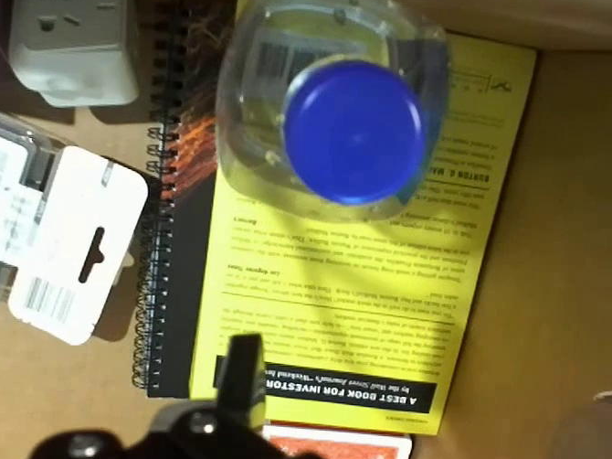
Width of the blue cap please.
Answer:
Approximately 29 mm
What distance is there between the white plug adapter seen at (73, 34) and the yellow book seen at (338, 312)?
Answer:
Approximately 177 mm
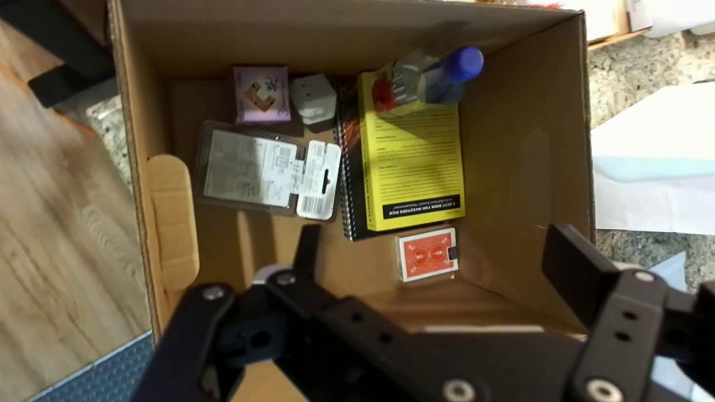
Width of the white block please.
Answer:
Approximately 55 mm
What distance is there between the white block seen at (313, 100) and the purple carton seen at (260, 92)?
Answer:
Approximately 64 mm
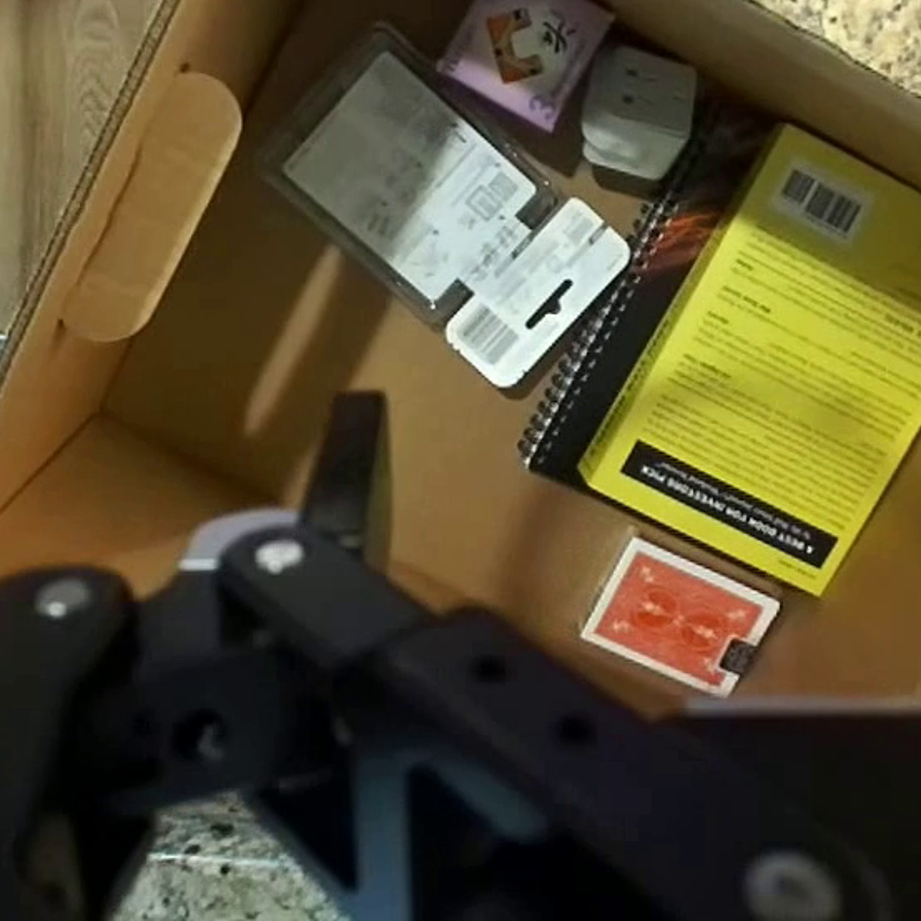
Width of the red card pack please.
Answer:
Approximately 93 mm
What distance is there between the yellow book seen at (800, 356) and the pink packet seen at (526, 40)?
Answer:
Approximately 212 mm
